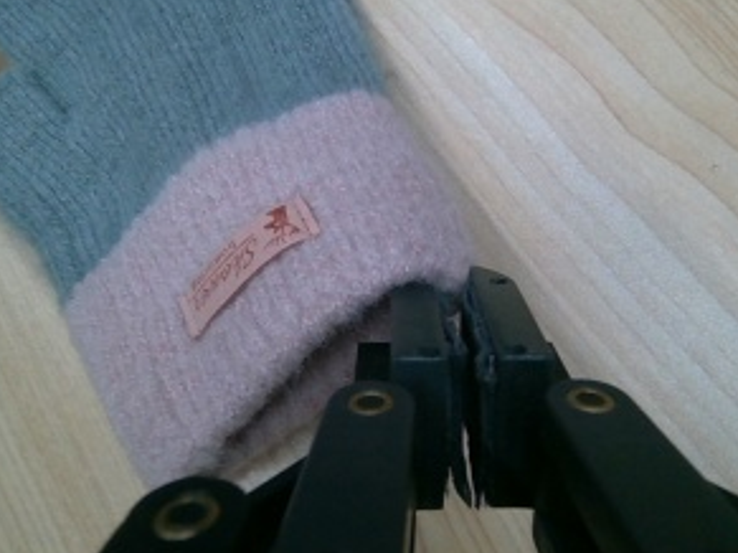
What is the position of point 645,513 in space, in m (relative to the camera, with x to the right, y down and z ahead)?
(0.026, 0.022, 0.050)

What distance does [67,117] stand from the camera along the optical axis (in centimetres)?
15.3

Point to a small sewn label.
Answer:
(249,265)

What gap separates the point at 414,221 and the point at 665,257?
71mm

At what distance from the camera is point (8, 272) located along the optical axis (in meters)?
0.155

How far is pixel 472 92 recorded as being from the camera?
0.151 meters

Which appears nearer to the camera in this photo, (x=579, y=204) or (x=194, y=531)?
(x=194, y=531)

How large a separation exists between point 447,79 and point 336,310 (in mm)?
84

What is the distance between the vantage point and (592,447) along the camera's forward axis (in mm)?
60

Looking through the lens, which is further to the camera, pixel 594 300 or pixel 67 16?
pixel 67 16

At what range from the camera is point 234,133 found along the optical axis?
0.144 metres

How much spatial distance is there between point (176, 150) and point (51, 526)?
0.098 m

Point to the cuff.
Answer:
(247,338)

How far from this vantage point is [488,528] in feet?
0.418

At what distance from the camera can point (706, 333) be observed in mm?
130

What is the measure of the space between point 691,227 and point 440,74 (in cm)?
7.8

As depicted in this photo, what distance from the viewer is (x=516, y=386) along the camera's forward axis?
74mm

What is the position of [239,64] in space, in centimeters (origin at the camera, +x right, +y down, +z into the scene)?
(-3.5, -5.7, 15.0)

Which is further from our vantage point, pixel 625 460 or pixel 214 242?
pixel 214 242
